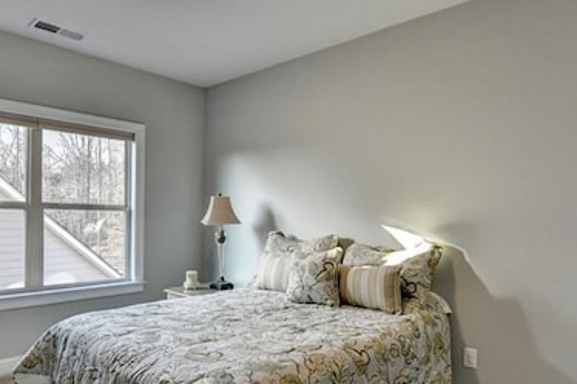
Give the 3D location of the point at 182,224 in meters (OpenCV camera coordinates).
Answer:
(-1.13, 0.35, 4.47)

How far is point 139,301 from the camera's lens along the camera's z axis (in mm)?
4020

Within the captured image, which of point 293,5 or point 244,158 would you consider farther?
point 244,158

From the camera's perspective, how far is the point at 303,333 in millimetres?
2145

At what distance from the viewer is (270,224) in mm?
4032

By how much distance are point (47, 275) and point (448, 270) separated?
10.1ft

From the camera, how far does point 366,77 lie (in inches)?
136

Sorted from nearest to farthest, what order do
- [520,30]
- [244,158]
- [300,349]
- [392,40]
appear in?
[300,349] < [520,30] < [392,40] < [244,158]

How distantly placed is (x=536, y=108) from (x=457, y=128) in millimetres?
444

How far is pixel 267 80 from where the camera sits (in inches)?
163

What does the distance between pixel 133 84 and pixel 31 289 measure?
205cm

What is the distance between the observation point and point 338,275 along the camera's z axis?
2874 millimetres

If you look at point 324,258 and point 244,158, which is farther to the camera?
point 244,158

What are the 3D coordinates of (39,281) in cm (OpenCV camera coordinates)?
(-205, 74, 333)

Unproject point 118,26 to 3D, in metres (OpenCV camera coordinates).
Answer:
(-1.27, -1.21, 3.17)

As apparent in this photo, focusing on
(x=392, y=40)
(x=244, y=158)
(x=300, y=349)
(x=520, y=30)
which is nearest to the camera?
(x=300, y=349)

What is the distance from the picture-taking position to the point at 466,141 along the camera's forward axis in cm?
298

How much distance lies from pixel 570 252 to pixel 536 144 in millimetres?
640

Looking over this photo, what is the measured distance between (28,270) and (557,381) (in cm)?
371

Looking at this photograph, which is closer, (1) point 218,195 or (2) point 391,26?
(2) point 391,26

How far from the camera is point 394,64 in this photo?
3.32m

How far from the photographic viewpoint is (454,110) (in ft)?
9.96

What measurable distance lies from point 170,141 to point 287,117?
127cm
